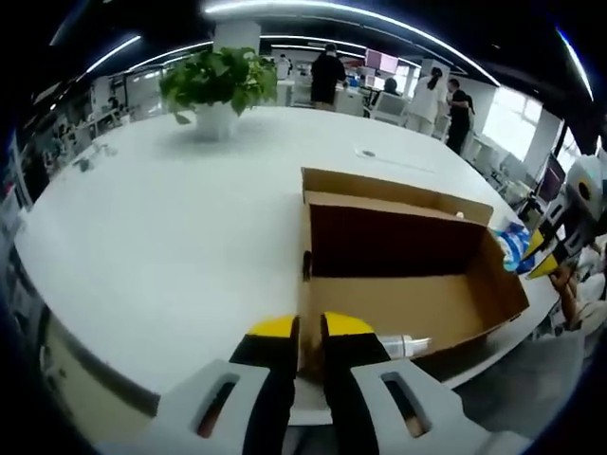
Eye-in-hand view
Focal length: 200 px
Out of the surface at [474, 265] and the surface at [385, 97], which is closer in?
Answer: the surface at [474, 265]
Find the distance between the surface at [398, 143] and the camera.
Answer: 73.5 cm
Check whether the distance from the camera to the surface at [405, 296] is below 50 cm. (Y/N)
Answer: Y
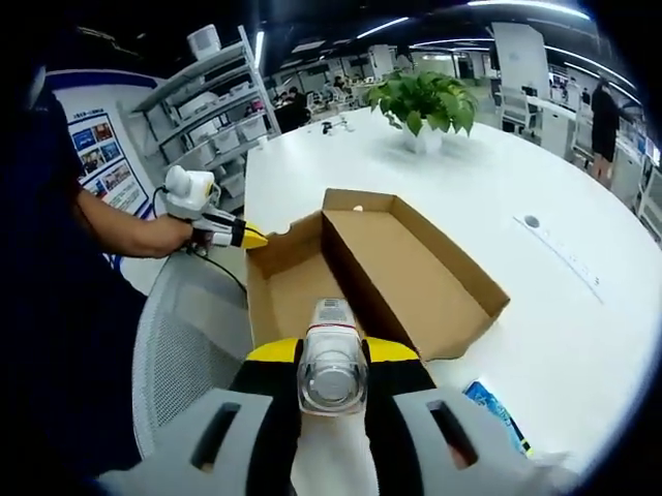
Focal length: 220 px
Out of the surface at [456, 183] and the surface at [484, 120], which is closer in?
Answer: the surface at [456, 183]
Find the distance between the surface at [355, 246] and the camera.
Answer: 30.2 cm
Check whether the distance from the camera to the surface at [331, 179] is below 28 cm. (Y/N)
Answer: N
